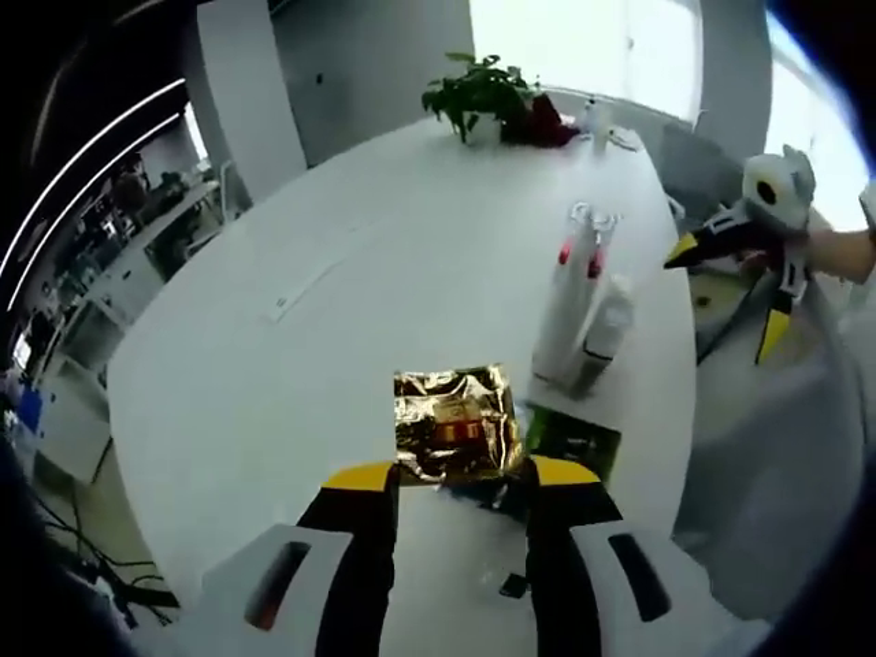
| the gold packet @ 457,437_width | 2.3 in. |
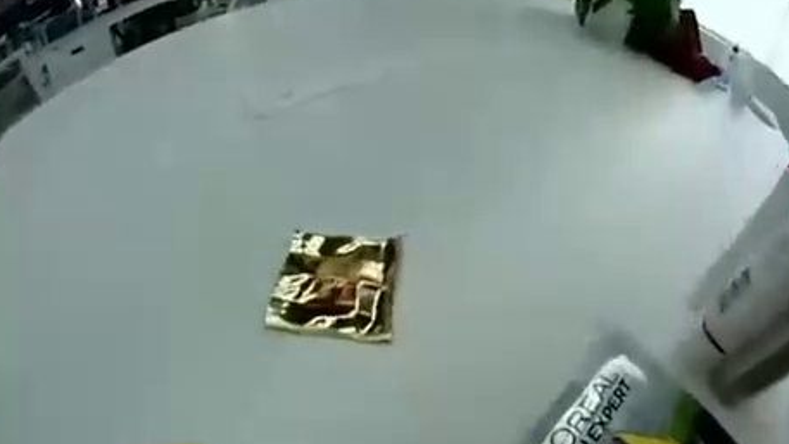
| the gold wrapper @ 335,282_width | 2.5 in. |
